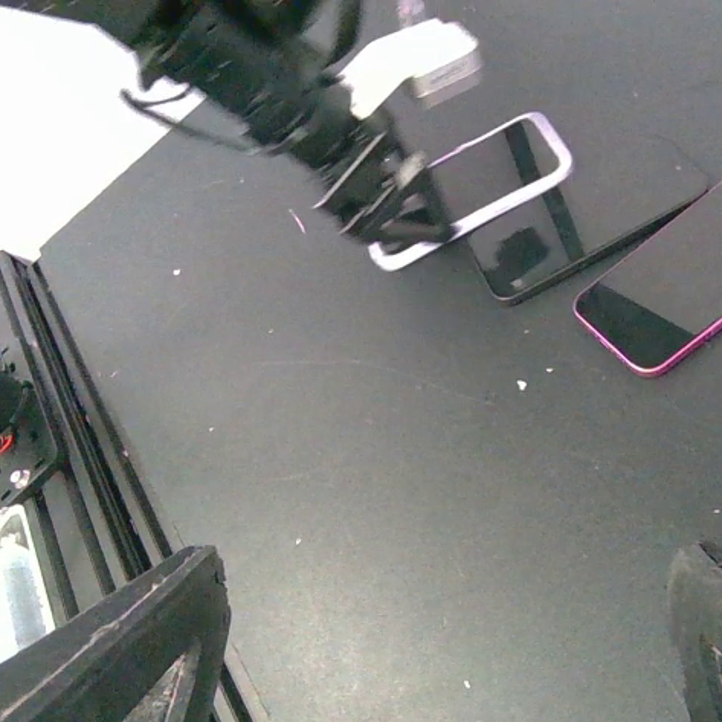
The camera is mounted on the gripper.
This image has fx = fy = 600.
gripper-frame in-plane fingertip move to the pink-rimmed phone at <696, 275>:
right 142 mm and down 27 mm
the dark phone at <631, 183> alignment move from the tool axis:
right 120 mm and up 11 mm
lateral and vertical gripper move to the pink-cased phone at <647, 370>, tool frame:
right 109 mm and down 68 mm
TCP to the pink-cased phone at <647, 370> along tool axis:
216 mm
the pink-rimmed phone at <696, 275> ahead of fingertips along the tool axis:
253 mm
